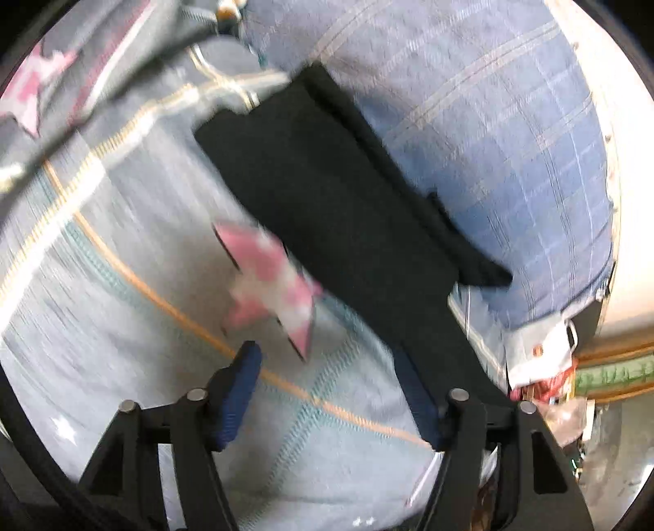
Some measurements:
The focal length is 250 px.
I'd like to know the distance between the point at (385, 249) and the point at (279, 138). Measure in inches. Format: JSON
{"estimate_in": 6.0}
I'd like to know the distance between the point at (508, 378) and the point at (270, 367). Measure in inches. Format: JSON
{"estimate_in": 28.7}
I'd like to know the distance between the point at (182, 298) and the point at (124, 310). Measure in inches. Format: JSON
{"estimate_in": 1.6}
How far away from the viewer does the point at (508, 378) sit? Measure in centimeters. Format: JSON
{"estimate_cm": 55.5}
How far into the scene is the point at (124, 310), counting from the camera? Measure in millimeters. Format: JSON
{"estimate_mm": 118}
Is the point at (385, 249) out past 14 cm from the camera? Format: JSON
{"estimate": true}
